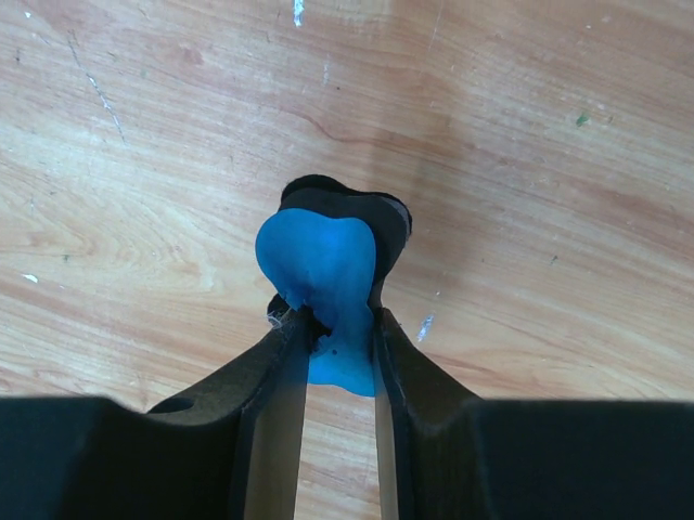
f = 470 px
Q1. Find which of the surface at [285, 327] and the surface at [71, 99] lies farther from the camera.
A1. The surface at [71, 99].

Q2. Which of the surface at [664, 104] and the surface at [411, 353] is at the front, depth-wise?
A2. The surface at [411, 353].

Q3. Which is closer to the camera if you compare the surface at [82, 369] and the surface at [143, 72]?
A3. The surface at [143, 72].

Q4. Is distance camera to the surface at [529, 182] smaller than 20 in? (Y/N)
A4. Y.

Q5. Determine the distance from the surface at [285, 327] to the surface at [664, 104].
A5. 5.7 in.

Q6. Distance of the surface at [143, 72] relative to the surface at [529, 182]?
A6. 6.0 in.

